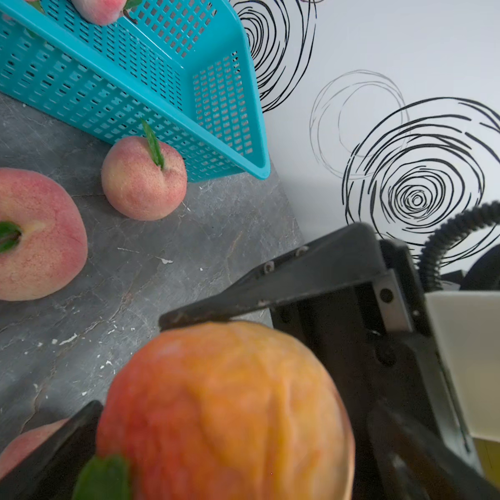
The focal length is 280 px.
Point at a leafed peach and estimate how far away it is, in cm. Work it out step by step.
Position in the image: (144, 178)
Edge pixels: (133, 218), (151, 154)
Size in pixels = √((151 - 133)² + (218 - 154)²) = 66 px
Real size ≈ 5.8 cm
Depth = focal length · real size / size in pixels = 280 · 5.8 / 66 = 24.6 cm
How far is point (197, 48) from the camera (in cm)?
42.6
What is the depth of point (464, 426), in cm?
9.9
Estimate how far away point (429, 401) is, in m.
0.096
